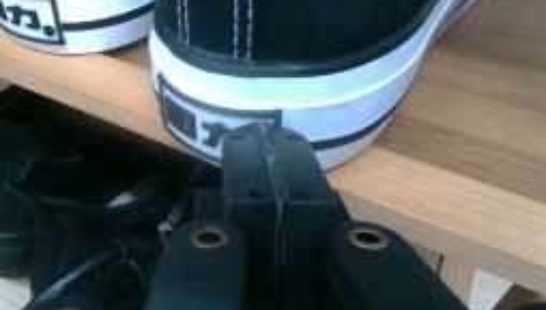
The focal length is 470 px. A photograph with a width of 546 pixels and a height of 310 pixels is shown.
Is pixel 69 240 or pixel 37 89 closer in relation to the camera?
pixel 37 89

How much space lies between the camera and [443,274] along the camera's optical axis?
318 mm

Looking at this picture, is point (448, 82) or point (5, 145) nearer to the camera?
point (448, 82)

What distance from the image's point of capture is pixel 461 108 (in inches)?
6.15

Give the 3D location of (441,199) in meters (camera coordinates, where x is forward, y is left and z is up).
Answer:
(0.123, -0.041, -0.011)

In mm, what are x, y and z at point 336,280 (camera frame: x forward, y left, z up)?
(72, -9, -19)

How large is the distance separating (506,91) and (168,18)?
0.370ft

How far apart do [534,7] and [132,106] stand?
0.556 ft

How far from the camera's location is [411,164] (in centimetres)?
13.0

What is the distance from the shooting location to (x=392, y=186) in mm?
125

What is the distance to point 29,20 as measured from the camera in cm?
14.4

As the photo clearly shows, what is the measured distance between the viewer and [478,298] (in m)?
0.320

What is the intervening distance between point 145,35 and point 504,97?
0.123m

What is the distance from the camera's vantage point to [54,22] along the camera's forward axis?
0.475ft

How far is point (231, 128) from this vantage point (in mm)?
115

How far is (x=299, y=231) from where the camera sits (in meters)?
0.080

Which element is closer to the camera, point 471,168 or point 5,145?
point 471,168

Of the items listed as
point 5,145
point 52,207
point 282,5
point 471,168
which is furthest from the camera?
point 5,145

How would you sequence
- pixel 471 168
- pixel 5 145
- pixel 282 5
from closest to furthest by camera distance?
pixel 282 5 → pixel 471 168 → pixel 5 145

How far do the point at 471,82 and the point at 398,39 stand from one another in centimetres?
5.3

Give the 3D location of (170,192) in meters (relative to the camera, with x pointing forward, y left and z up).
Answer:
(0.232, 0.052, -0.019)

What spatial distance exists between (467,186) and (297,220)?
0.214 feet
